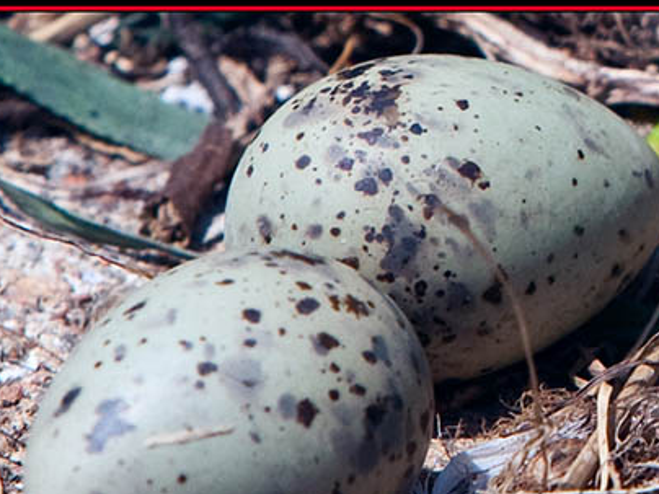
Operator: I want to know how far the large speckled egg seen at (475, 170) is from the camera.
Robot: 19.2 centimetres.
Operator: I want to know how far the dry grass blade seen at (571, 67) is from the camera.
Robot: 23.9 centimetres.
Operator: I want to know how far the green plant leaf seen at (85, 92) is from the camera.
Robot: 25.6 centimetres.
Operator: I want to know how far point (276, 62) is from the camera.
Robot: 25.8 centimetres.
Operator: I want to know how far point (402, 452) is from the camera.
Robot: 17.8 centimetres.
Operator: I want to know how far point (550, 320) is from the camera.
Robot: 20.0 centimetres.
